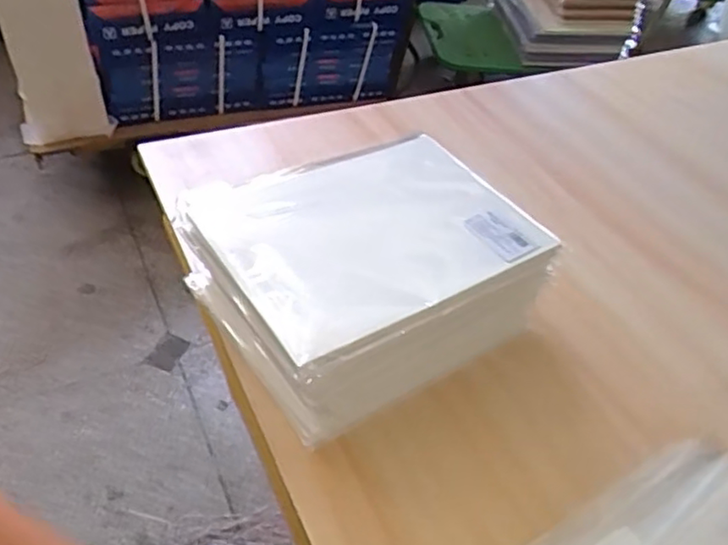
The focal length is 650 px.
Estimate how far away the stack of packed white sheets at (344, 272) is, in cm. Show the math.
Opposite edges: (269, 392), (552, 233)
True size ≈ 29.5 cm
Apparent size = √((552 - 269)² + (392 - 233)²) = 325 px
Distance from the camera = focal length × true size / apparent size = 650 × 29.5 / 325 = 59.0 cm
